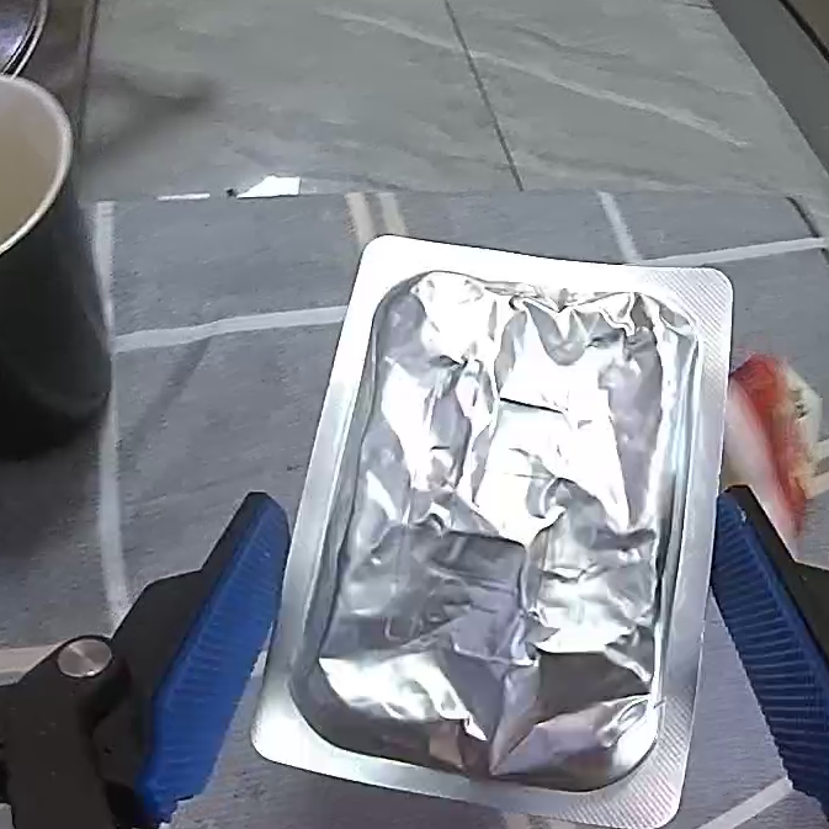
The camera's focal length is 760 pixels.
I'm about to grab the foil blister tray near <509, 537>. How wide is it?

That'd be about 6.5 cm.

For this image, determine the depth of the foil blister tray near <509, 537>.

10.9 cm or so.

